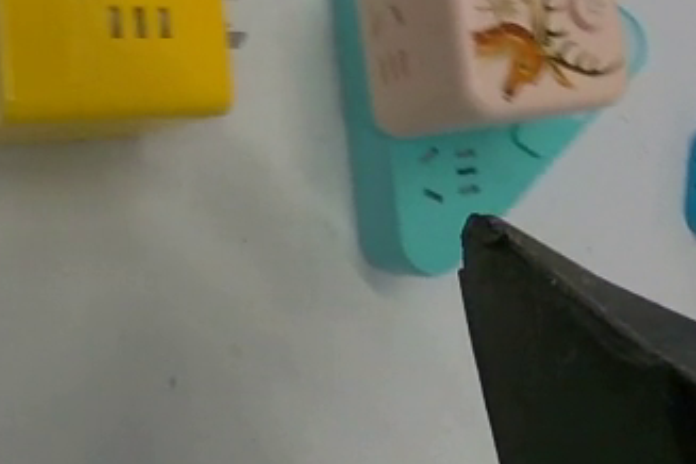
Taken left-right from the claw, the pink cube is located 6.8 cm right.
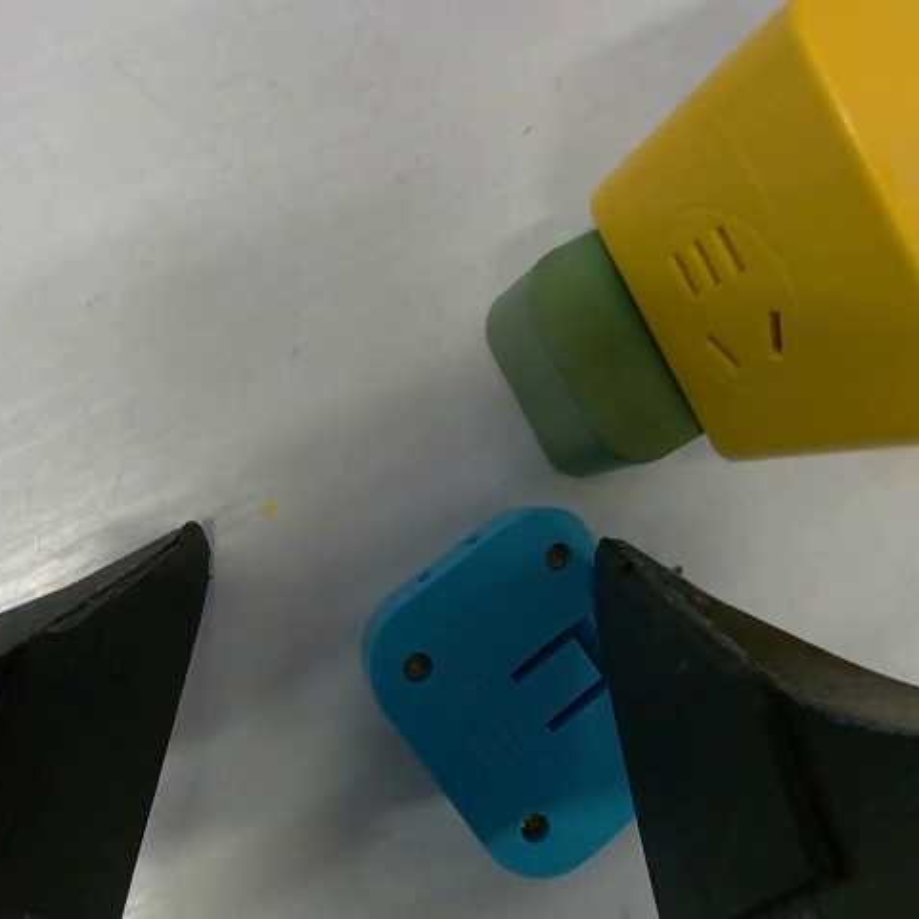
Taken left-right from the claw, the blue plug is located 1.7 cm right.
